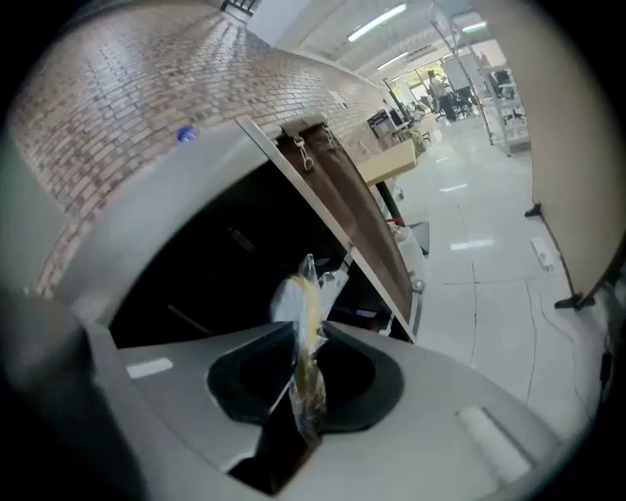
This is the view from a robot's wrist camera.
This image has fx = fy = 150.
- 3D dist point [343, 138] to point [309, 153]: 1436 mm.
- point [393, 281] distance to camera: 502 mm.
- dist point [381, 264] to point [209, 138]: 508 mm.
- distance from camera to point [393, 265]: 512 mm.
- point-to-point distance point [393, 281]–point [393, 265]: 58 mm.
